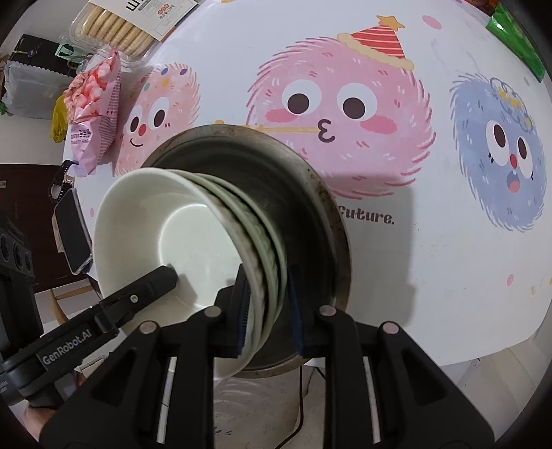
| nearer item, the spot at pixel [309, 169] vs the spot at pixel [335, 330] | The spot at pixel [335, 330] |
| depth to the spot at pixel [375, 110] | 14 cm |
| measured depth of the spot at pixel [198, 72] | 18 cm |
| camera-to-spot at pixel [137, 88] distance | 22 cm |
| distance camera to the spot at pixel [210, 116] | 18 cm |
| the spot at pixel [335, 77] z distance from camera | 14 cm |
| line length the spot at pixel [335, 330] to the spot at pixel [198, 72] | 25 cm |
